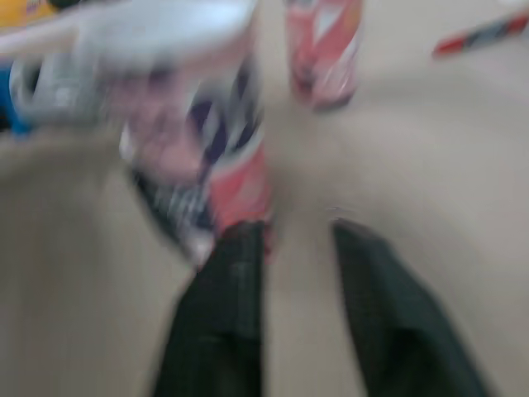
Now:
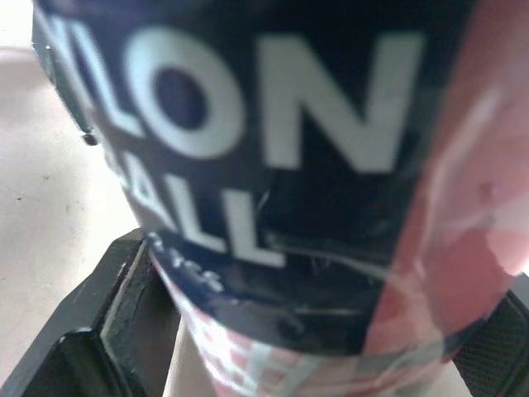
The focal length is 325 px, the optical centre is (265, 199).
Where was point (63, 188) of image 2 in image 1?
[99, 210]
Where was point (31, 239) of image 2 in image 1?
[96, 236]
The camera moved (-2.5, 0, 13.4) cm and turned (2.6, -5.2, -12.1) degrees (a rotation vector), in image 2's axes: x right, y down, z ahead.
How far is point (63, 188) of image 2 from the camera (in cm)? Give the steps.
In image 1: (99, 210)
Lens distortion: small
Without the rotation = (99, 210) rotated by (-2.6, 5.2, 12.1) degrees = (134, 193)
Shift in x = 134 - 63 = 71 px
Pixels from centre = 134 - 265 = -131 px
Depth = (focal length × move right - pixels from centre × move ahead) / shift = (325 × (-2.5) - (-131) × 13.4) / 71 = (-812.5 - (-1755.4)) / 71 = 942.9 / 71 = 13.3 cm
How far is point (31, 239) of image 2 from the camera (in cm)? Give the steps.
In image 1: (96, 236)
Lens distortion: small
Without the rotation = (96, 236) rotated by (-2.6, 5.2, 12.1) degrees = (126, 217)
Shift in x = 126 - 31 = 95 px
Pixels from centre = 126 - 265 = -139 px
Depth = (focal length × move right - pixels from centre × move ahead) / shift = (325 × (-2.5) - (-139) × 13.4) / 95 = (-812.5 - (-1862.6)) / 95 = 1050.1 / 95 = 11.1 cm
